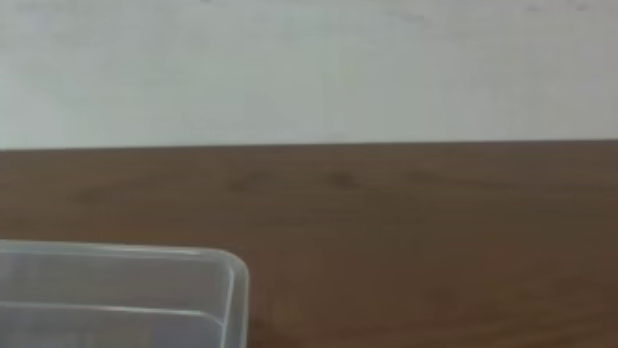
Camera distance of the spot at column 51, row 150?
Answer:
59.8 cm
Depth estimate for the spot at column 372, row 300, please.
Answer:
40.1 cm
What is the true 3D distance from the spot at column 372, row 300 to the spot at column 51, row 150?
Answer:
37.9 cm
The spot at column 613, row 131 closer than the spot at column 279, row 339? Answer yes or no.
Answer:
no
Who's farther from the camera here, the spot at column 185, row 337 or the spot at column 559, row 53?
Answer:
the spot at column 559, row 53
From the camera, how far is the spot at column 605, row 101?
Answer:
64.4 cm
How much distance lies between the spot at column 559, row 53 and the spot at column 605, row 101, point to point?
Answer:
7.5 cm
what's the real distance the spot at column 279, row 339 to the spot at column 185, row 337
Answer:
8.5 cm
